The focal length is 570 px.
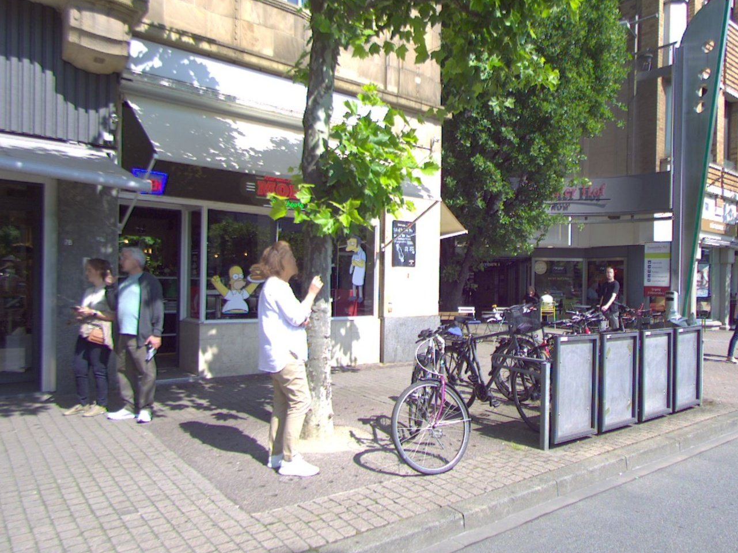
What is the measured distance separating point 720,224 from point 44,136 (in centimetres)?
1780

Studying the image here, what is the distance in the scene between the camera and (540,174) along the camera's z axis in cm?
1256

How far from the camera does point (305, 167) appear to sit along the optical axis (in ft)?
17.7

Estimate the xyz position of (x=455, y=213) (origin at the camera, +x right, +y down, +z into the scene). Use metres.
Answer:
(1.98, -1.38, 12.93)

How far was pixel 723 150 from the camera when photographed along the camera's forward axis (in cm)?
1720

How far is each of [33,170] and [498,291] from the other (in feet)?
99.3

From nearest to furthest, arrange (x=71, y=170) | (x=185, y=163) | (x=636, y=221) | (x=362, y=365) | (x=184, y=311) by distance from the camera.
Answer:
(x=71, y=170) < (x=185, y=163) < (x=184, y=311) < (x=362, y=365) < (x=636, y=221)

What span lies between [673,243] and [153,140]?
48.9ft

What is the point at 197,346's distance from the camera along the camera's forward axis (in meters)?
7.83

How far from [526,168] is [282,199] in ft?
25.5

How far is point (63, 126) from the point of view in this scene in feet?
22.2

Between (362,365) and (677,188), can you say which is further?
(677,188)

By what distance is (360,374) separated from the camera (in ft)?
28.0

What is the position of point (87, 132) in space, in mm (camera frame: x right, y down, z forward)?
(-3203, -1583, 6872)

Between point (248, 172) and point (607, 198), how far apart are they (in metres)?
13.0

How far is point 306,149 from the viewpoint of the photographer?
5.37m

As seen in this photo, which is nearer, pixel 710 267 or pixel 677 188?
pixel 677 188

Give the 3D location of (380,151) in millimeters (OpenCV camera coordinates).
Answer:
(111, -1061, 5050)

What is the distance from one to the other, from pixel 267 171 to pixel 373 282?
347 cm

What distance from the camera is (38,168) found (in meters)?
4.99

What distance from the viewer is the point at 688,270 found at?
15088 mm

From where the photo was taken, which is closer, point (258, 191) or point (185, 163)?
point (185, 163)

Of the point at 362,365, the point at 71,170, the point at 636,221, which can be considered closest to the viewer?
the point at 71,170
